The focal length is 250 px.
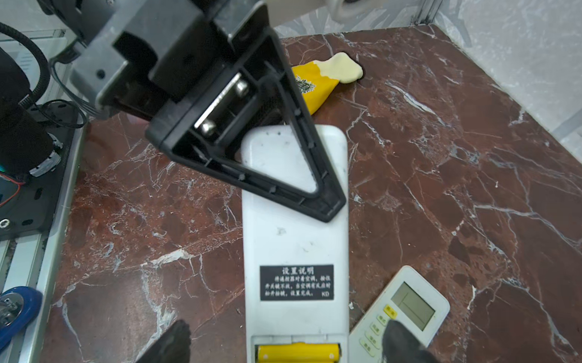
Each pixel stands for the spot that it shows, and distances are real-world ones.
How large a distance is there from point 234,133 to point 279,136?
0.022 m

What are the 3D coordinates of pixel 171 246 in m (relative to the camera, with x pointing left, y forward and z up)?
(0.133, 0.277, -0.068)

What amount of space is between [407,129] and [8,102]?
0.491 metres

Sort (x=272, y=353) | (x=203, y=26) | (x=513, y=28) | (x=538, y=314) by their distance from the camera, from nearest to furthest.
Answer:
(x=203, y=26)
(x=272, y=353)
(x=538, y=314)
(x=513, y=28)

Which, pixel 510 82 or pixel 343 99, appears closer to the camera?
pixel 343 99

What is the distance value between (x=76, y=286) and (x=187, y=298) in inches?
4.45

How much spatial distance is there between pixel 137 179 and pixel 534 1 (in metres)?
0.694

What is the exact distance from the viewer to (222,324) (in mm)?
241

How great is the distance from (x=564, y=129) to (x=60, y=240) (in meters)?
0.745

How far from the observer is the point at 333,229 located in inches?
4.95

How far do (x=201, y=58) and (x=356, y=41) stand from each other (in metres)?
0.529

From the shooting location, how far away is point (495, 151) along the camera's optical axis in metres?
0.396

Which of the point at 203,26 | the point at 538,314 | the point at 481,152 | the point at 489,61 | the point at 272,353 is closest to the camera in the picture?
the point at 203,26

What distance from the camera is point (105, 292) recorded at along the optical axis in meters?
0.247

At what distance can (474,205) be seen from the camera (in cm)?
33.9

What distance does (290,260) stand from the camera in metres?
0.125

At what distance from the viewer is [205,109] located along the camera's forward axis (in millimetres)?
101

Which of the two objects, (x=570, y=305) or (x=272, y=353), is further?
(x=570, y=305)

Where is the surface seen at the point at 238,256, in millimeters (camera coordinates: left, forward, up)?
(59, 278, -78)

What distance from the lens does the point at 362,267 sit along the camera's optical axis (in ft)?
0.928

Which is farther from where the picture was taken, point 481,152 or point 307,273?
point 481,152

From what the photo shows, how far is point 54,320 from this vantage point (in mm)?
230

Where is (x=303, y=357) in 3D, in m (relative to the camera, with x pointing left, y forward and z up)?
(-0.006, 0.126, -0.083)
